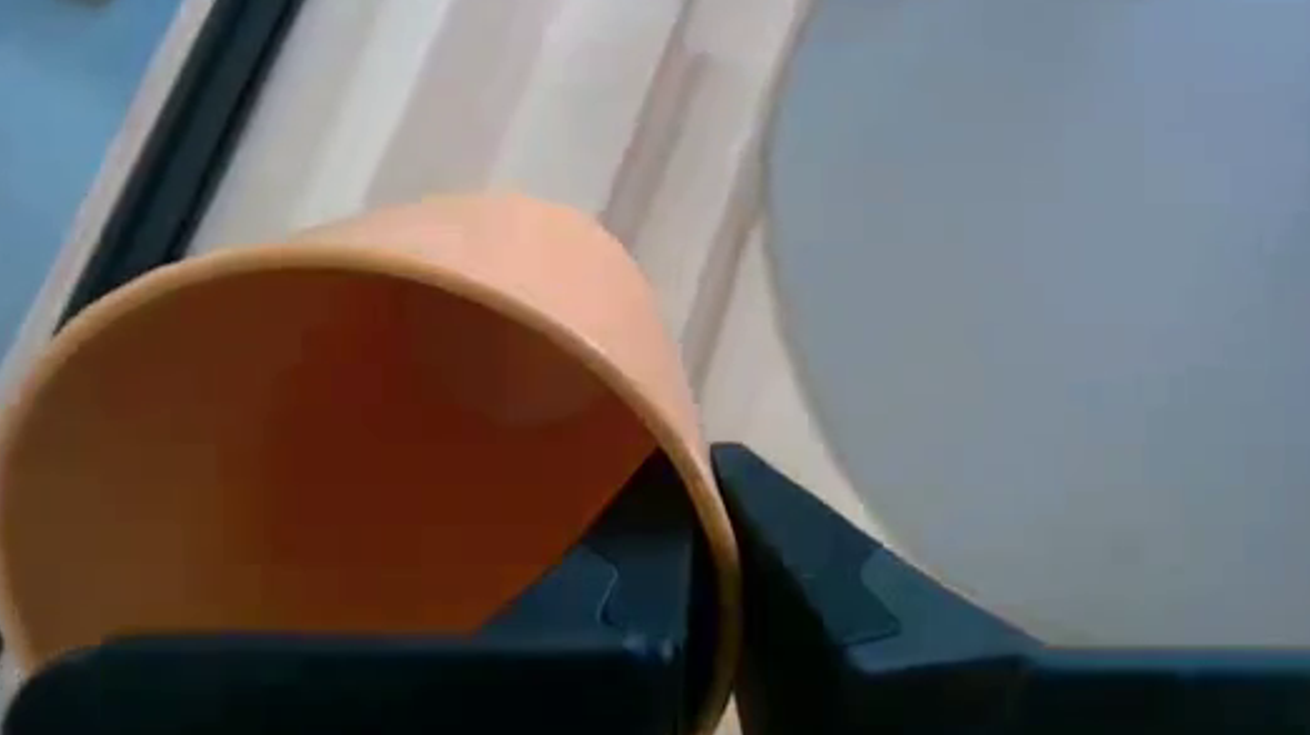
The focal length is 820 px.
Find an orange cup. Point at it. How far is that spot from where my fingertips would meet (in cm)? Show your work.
Where the fingertips would meet: pixel (704, 484), depth ≈ 11.0 cm
Orange cup: pixel (324, 435), depth ≈ 13.6 cm
Ahead = object depth - fingertip depth = 13.6 - 11.0 = 2.6 cm
Right of the fingertips ≈ -6.1 cm
Down from the fingertips ≈ -0.4 cm
Straight-line distance = √(ahead² + right² + down²) = √(2.6² + (-6.1)² + (-0.4)²) = 6.6 cm
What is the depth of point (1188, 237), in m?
0.328
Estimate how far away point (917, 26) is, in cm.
33.7
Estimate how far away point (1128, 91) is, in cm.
33.7
